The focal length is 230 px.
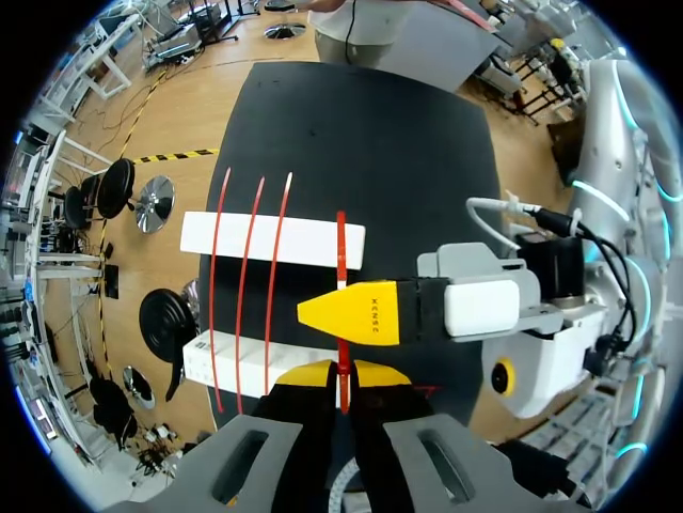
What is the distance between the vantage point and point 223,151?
385mm

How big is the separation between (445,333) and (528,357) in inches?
2.60

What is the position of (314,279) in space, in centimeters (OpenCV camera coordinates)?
(-5.9, 2.8, 41.3)

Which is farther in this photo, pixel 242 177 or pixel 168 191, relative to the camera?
pixel 168 191

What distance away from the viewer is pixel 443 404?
458mm

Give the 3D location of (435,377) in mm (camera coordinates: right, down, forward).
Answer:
(209, 266, 453)

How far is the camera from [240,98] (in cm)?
38.7

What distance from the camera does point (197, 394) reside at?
3.454 ft

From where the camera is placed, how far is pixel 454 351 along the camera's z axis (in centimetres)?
45.9

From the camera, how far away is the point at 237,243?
290mm

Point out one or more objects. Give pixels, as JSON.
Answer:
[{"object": "red tape strip", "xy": [342, 246]}]

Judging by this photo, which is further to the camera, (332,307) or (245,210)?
(245,210)

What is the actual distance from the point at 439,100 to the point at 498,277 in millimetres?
621

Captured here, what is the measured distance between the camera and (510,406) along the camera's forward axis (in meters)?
0.093

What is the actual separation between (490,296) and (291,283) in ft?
1.206

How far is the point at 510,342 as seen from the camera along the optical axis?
108mm

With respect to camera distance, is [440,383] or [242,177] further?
[440,383]

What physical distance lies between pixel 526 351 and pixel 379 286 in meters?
0.098
